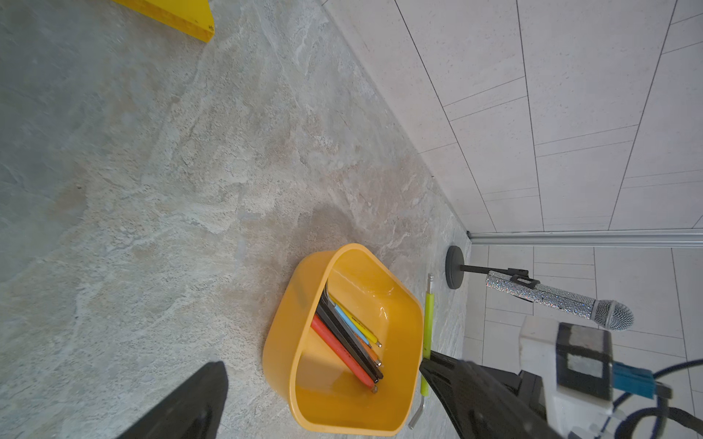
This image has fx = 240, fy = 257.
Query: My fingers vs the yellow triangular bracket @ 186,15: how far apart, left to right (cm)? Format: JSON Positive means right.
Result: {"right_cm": -11.5}
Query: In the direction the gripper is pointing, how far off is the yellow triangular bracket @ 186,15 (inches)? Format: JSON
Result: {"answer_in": 6.7}
